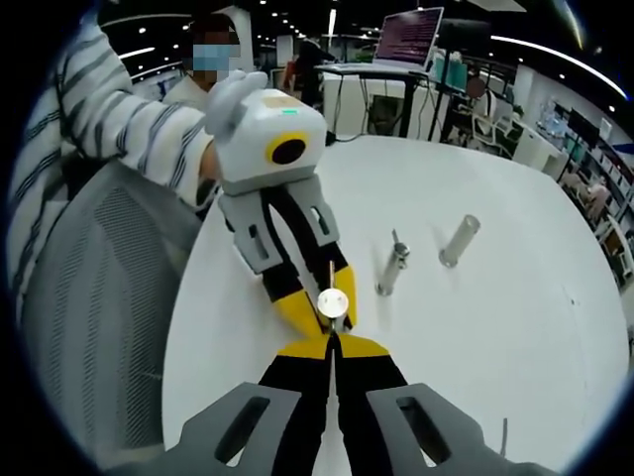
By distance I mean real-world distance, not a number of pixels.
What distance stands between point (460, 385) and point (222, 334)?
0.747 ft

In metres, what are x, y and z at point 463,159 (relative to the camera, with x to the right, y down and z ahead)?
(0.335, -0.206, 0.411)

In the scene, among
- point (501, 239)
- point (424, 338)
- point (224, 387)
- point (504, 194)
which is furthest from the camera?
point (504, 194)

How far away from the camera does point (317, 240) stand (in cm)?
16.0

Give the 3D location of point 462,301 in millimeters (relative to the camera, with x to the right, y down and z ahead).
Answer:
(144, 64, 186)

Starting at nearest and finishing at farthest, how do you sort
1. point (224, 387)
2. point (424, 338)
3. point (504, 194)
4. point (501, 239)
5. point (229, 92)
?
point (229, 92) → point (224, 387) → point (424, 338) → point (501, 239) → point (504, 194)

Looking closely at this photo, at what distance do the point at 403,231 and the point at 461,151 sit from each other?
401 mm

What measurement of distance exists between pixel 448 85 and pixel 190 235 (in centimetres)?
192.9

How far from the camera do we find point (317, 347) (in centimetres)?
9.8

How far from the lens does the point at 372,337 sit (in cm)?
16.9

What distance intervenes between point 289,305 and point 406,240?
0.550 ft

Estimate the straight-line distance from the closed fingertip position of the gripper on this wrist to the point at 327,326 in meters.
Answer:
0.01

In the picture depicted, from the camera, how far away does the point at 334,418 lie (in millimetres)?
122

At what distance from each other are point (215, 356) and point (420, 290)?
0.21 m

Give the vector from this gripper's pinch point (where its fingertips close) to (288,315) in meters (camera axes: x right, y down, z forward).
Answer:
(-0.030, -0.013, 0.007)

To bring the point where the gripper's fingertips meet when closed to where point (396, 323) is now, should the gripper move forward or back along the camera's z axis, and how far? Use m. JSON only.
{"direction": "forward", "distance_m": 0.051}

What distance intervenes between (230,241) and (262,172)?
0.14m

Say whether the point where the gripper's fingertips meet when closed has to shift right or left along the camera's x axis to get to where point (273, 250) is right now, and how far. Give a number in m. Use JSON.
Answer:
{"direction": "left", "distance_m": 0.041}

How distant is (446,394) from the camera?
12.7 cm

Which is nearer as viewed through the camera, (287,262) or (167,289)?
(287,262)

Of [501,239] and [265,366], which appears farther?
[501,239]

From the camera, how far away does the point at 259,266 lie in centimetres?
13.6

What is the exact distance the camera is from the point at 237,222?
0.14 m

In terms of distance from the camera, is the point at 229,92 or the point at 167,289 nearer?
the point at 229,92

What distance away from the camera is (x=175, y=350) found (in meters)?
0.15

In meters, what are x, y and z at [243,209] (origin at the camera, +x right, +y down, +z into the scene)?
(-0.061, -0.023, 0.141)

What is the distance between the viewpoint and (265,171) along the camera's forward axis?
12.9 cm
